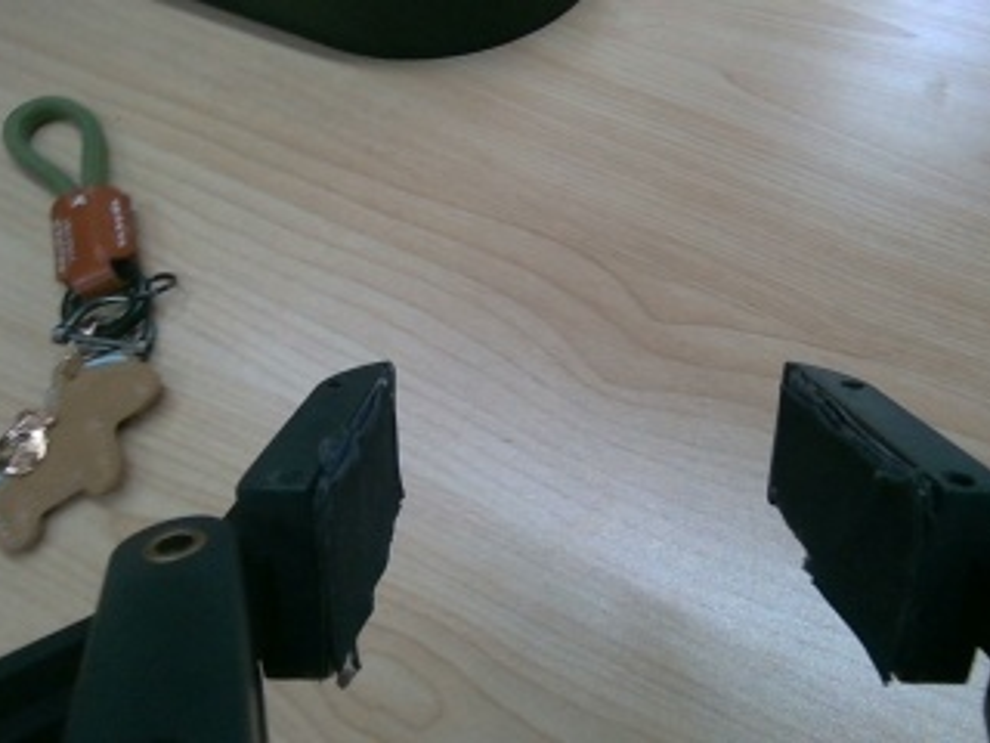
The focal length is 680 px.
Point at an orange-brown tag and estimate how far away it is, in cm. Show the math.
Location: (91, 236)
Edge pixels: (53, 245), (133, 237)
Apparent size = √((133 - 53)² + (245 - 237)²) = 80 px
Real size ≈ 2.6 cm
Distance = focal length · real size / apparent size = 680 · 2.6 / 80 = 22.1 cm
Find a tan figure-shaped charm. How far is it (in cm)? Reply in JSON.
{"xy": [66, 450], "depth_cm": 18.4}
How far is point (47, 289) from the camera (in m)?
0.217
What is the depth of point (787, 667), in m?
0.154
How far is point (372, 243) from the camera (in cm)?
21.9
